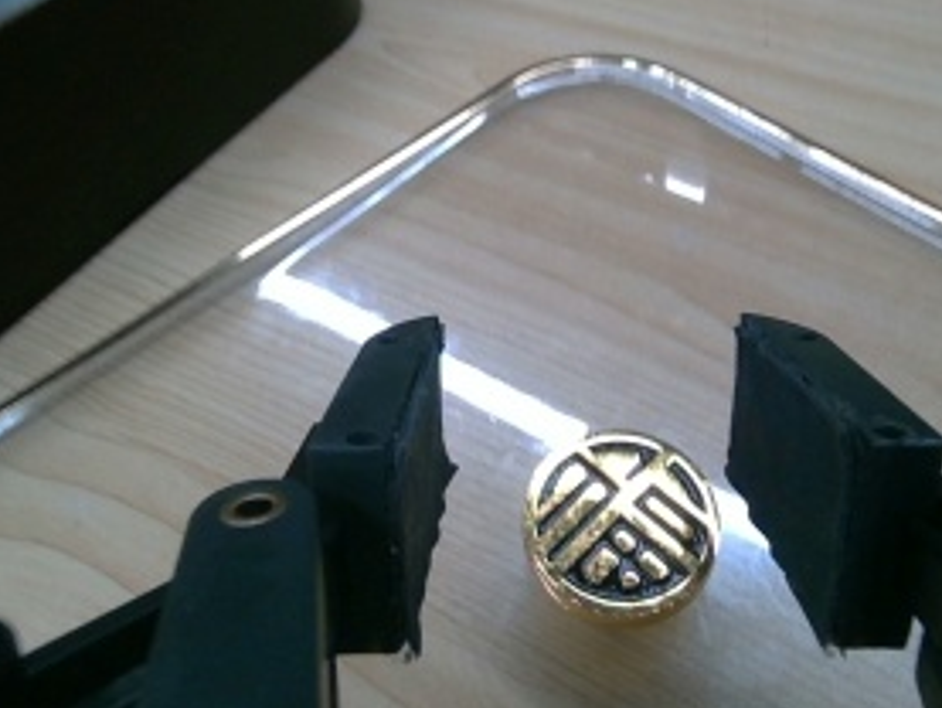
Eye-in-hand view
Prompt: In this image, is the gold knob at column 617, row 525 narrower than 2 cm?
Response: No

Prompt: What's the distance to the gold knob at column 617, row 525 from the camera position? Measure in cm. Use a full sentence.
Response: The estimated depth of the gold knob at column 617, row 525 from the camera is 13.6 cm.

